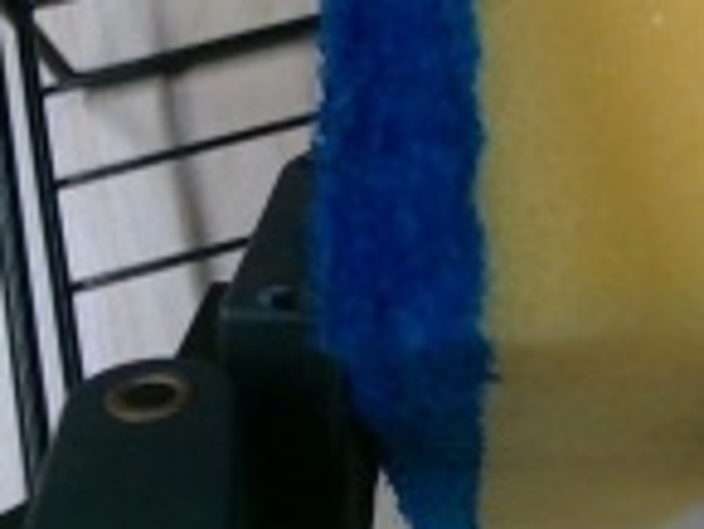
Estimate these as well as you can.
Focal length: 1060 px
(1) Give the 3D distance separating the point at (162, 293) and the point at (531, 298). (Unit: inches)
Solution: 6.3 inches.
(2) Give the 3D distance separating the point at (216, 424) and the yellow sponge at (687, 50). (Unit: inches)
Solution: 1.5 inches.
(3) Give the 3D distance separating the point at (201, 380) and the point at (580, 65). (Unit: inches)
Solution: 1.4 inches.
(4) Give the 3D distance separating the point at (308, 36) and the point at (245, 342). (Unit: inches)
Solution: 6.1 inches.
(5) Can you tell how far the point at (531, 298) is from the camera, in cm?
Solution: 5.4 centimeters.
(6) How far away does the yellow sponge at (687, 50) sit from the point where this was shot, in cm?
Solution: 5.6 centimeters.
